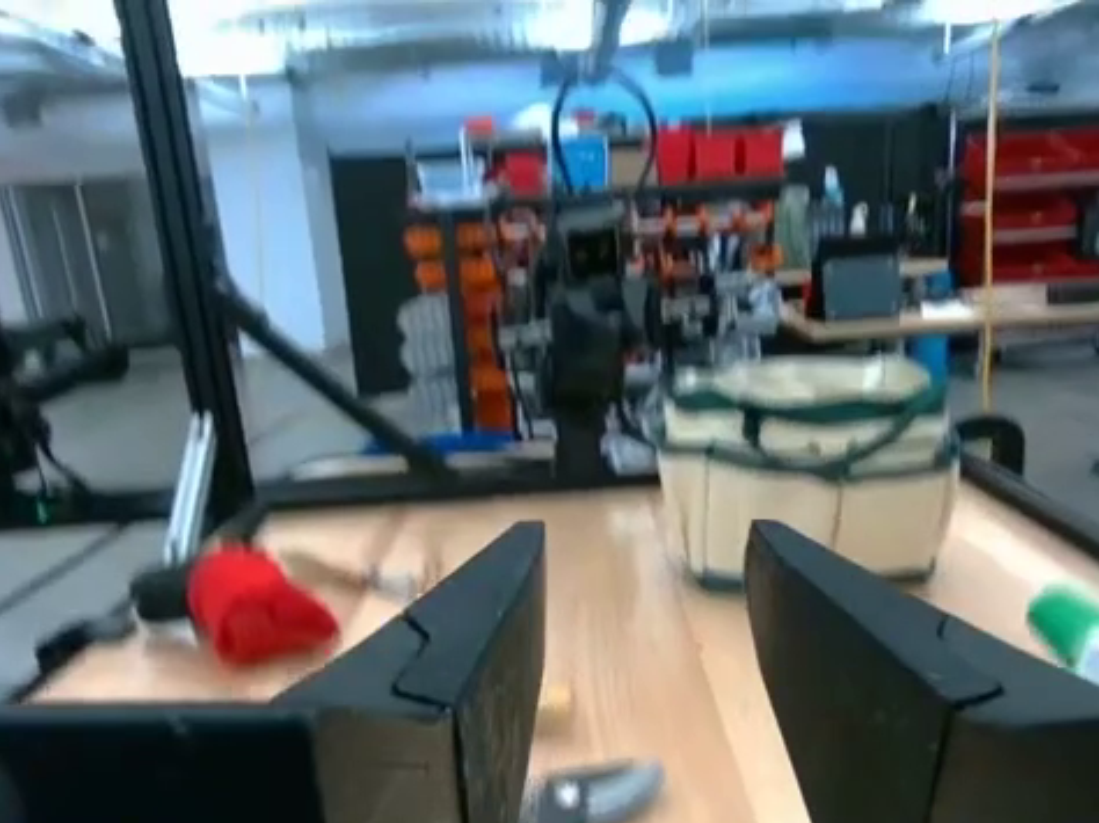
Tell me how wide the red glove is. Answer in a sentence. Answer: The estimated width of the red glove is 61 mm.
